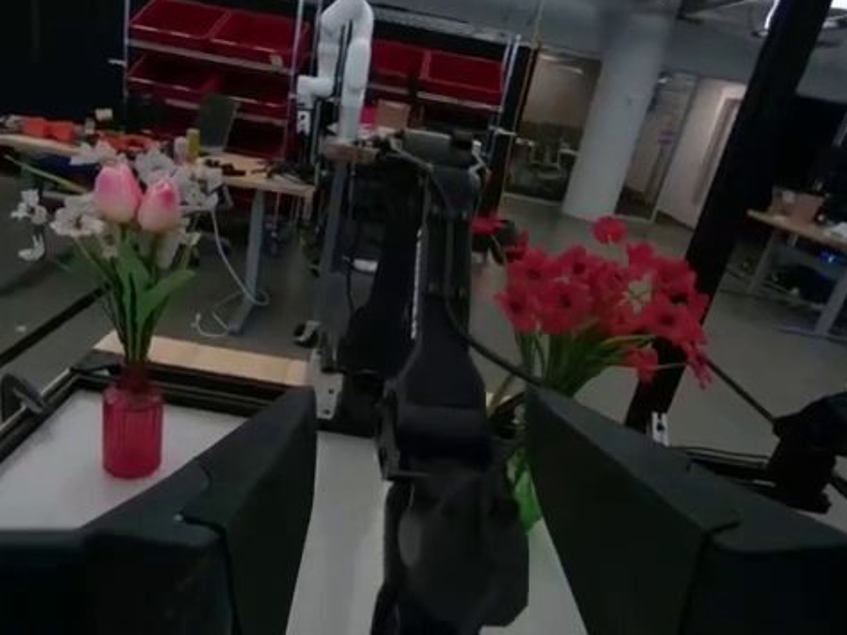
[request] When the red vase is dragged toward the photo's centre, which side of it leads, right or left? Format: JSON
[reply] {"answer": "right"}
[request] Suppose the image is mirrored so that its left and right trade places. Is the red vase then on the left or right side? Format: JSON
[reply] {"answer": "right"}
